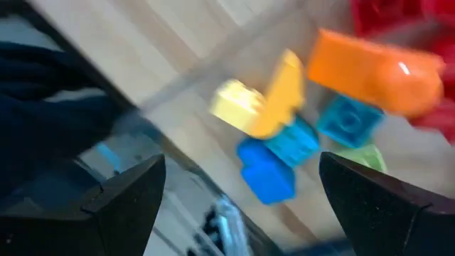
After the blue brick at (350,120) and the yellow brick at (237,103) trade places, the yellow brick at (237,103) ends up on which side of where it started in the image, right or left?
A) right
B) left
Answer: A
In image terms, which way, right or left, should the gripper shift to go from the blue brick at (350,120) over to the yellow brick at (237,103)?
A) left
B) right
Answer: A
